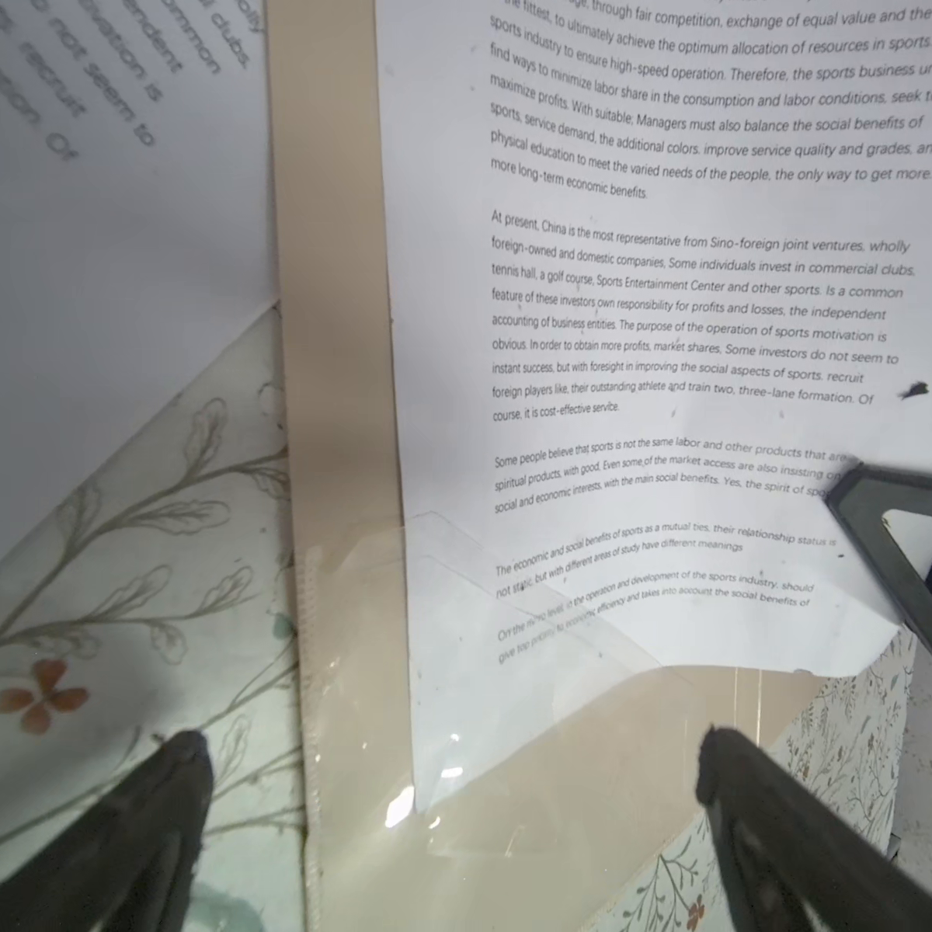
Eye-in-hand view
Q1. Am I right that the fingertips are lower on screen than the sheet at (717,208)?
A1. Yes.

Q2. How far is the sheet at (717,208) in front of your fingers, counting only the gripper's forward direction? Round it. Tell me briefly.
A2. Still 5 inches.

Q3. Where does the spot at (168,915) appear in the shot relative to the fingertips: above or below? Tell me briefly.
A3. In the shot, the spot at (168,915) is below the fingertips.

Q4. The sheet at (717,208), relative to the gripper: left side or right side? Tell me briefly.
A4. I'm going with right.

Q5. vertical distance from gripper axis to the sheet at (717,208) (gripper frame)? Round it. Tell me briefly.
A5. Just 3 inches up.

